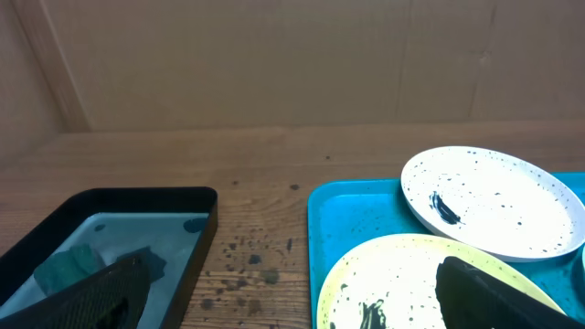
Were the teal sponge moved across to the gripper's other side, would it appear left of the gripper in the image?

no

Would pushing the teal sponge toward the gripper mean moving it rightward in the camera's view?

yes

For a grab at the centre of this view, which way should the robot correct to get the speckled white plate at (x=498, y=201), right or left?

right

